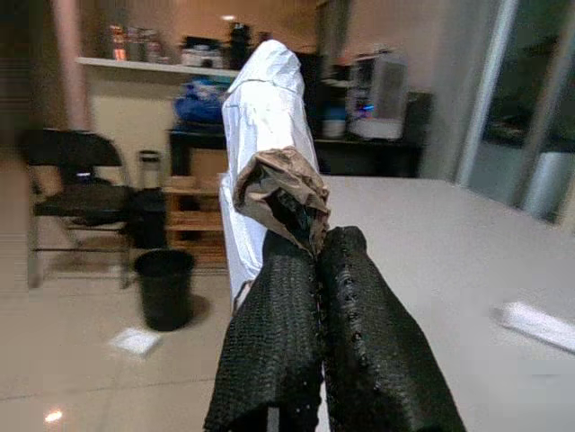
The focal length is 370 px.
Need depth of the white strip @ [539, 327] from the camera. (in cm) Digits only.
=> 41.2
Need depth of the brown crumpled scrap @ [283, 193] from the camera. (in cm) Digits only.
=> 8.3
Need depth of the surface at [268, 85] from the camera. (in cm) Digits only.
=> 15.1
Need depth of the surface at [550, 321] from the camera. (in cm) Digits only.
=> 41.7
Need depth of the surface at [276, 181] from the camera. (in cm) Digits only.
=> 8.3
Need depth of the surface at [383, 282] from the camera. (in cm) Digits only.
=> 7.7
